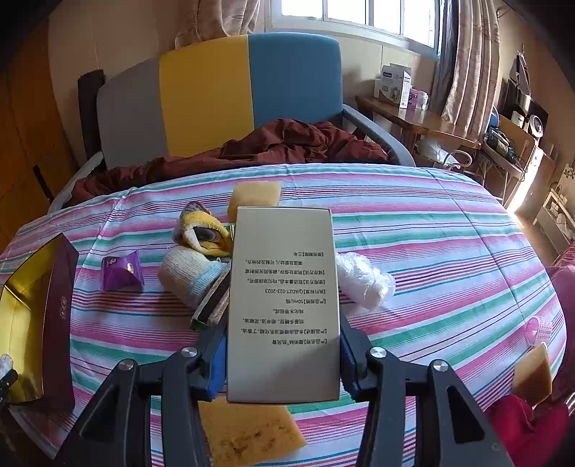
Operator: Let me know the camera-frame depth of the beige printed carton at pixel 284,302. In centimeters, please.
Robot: ~9.3 cm
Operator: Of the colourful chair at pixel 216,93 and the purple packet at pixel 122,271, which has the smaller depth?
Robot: The purple packet
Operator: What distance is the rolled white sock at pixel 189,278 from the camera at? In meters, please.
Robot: ~0.194 m
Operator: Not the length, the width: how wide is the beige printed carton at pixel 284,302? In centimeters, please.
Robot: ~4.8 cm
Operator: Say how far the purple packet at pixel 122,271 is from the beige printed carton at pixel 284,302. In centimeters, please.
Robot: ~22.1 cm
